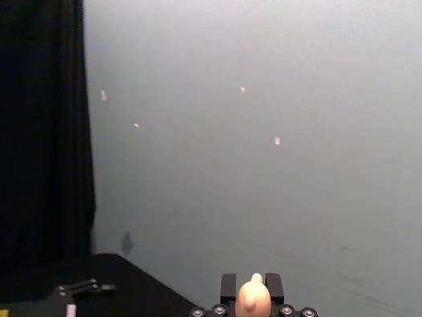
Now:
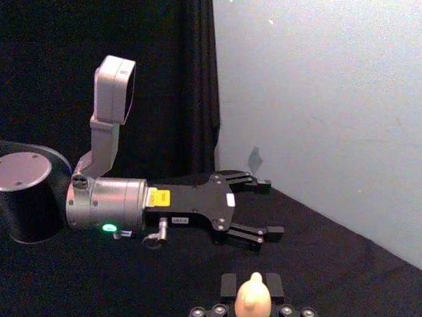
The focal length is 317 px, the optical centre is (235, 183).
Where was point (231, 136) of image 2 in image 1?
[106, 219]
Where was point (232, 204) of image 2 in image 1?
[71, 315]
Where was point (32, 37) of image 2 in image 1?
out of view
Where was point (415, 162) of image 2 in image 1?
[244, 254]
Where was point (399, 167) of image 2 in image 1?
[235, 257]
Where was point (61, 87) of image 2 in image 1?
out of view
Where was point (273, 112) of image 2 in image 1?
[141, 202]
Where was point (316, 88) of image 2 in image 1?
[173, 187]
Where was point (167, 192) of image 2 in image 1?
[5, 312]
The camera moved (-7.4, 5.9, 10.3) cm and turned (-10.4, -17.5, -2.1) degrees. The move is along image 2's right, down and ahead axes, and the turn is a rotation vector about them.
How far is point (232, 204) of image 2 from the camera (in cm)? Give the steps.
Match in image 1: (71, 315)
Lens distortion: small
With the camera's turn undone = (71, 315) rotated by (10.4, 17.5, 2.1) degrees = (182, 239)
Disparity in x = 182 − 232 = -50 px
Pixels from centre = 182 − 235 = -53 px
Depth = (focal length × move right − pixels from centre × move ahead) ÷ disparity = (317 × (-7.4) − (-53) × 10.3) ÷ (-50) = (-2345.8 − (-545.9)) ÷ (-50) = -1799.9 ÷ (-50) = 36.0 cm
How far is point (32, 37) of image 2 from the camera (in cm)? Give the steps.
Match in image 1: out of view, so can't triangulate
Depth ≈ 73.7 cm
